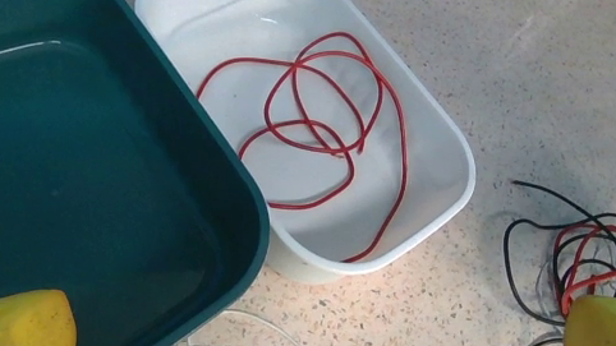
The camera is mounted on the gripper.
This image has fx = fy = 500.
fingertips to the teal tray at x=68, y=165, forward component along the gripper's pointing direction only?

0.195 m

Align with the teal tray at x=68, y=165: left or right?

left

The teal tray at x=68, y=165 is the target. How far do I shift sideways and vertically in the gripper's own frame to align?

left 0.155 m / down 0.081 m

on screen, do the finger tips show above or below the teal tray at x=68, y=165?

below

